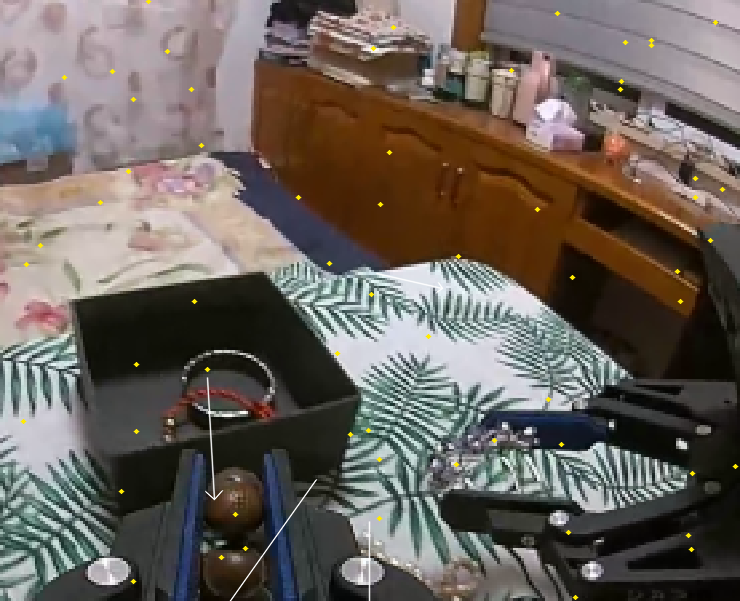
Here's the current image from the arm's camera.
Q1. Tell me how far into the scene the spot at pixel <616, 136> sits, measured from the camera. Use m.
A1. 1.44

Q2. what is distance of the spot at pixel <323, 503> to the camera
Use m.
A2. 0.28

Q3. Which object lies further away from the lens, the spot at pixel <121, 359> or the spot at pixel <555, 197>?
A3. spot at pixel <555, 197>

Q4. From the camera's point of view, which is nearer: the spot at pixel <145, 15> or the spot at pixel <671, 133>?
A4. spot at pixel <671, 133>

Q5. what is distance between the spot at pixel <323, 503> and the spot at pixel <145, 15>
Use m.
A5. 2.07

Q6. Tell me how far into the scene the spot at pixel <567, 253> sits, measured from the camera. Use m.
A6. 1.38

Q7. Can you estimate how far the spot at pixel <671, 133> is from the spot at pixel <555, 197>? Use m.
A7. 0.53

